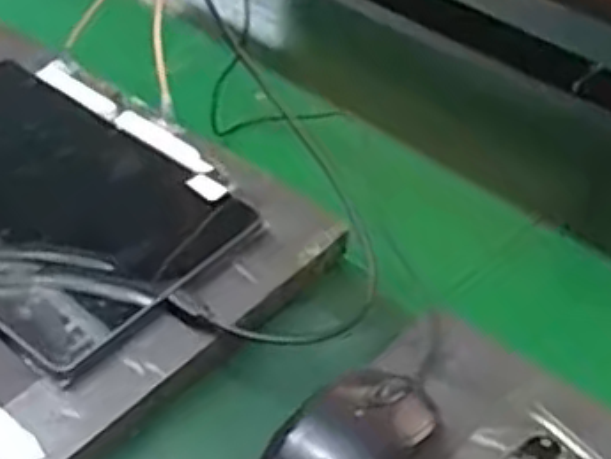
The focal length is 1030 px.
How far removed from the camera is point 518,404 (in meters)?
0.553

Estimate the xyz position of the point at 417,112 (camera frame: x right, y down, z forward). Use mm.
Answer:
(98, -103, 930)

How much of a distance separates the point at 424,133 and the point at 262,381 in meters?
0.412

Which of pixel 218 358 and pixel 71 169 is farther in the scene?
pixel 71 169

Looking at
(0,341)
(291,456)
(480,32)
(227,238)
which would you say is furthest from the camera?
(480,32)

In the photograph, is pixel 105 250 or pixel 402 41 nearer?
pixel 105 250

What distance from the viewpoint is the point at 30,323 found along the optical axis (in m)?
0.559

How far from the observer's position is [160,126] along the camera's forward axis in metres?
0.682

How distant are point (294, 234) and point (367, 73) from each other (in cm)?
34.4

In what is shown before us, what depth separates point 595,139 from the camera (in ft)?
2.855

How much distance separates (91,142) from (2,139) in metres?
0.059

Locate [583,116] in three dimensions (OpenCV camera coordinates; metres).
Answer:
(0.224, -0.092, 0.867)

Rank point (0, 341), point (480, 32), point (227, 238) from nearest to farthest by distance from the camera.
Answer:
point (0, 341), point (227, 238), point (480, 32)

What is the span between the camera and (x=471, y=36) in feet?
2.947

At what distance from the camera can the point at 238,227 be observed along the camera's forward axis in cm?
62.5

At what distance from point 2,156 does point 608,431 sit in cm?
39.4

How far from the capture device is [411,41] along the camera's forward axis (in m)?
0.920

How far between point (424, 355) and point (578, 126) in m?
0.370

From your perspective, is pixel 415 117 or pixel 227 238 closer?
pixel 227 238

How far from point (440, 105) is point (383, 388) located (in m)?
0.451

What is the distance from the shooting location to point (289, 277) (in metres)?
0.616

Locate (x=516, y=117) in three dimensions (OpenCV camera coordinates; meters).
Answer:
(0.176, -0.094, 0.891)

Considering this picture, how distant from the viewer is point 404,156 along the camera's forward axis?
0.733 meters
